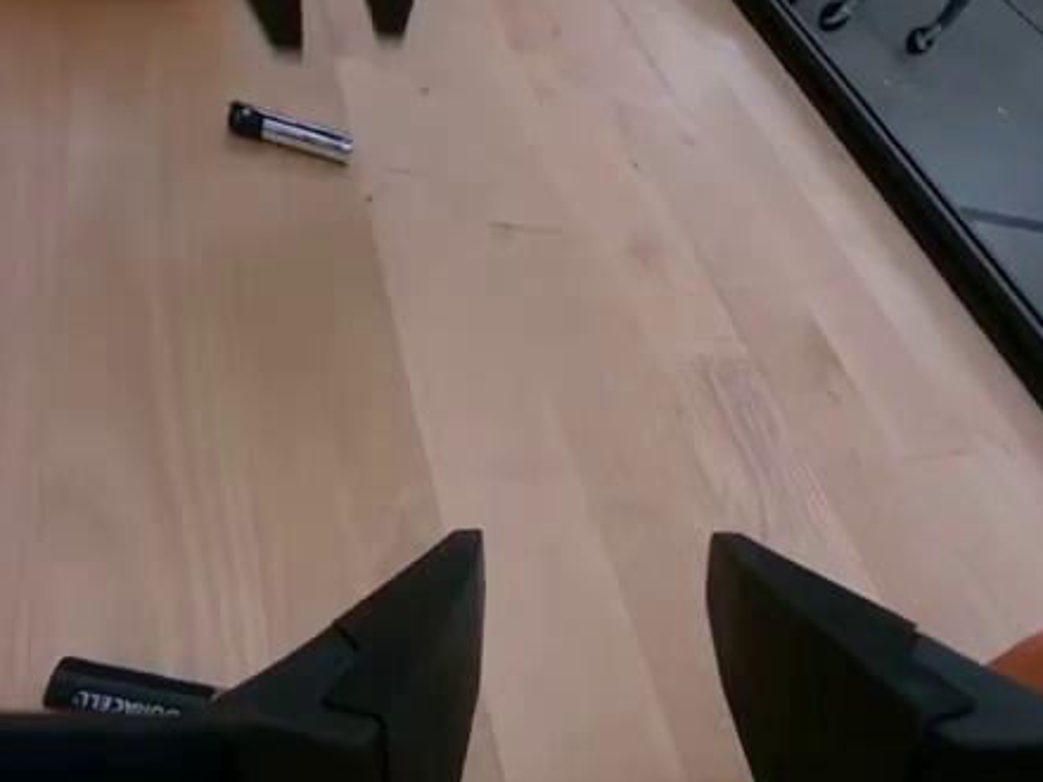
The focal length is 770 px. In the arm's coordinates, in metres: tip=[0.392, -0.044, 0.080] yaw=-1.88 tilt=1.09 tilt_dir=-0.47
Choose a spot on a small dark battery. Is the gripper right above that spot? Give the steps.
Small dark battery: pixel (129, 688)
Spot straight below the gripper: (468, 735)
Gap right in the picture ≈ -0.068 m
Gap up in the picture ≈ -0.001 m
Picture right, in the arm's axes = (cos(yaw), sin(yaw)) = (cos(-1.88), sin(-1.88)) = (-0.304, -0.953)
Picture up, in the arm's axes = (-sin(yaw), cos(yaw)) = (0.953, -0.304)
Move = gap right × picture right + gap up × picture up = -0.068 × (-0.304, -0.953) + (-0.001) × (0.953, -0.304) = (0.020, 0.065) m
Goal = tip + move = (0.392, -0.044) + (0.020, 0.065) = (0.412, 0.021) m
Distance to move = √(0.020² + 0.065²) = 0.068 m
Lined up (within 0.02 m)? 0.068 ≥ 0.02, so no
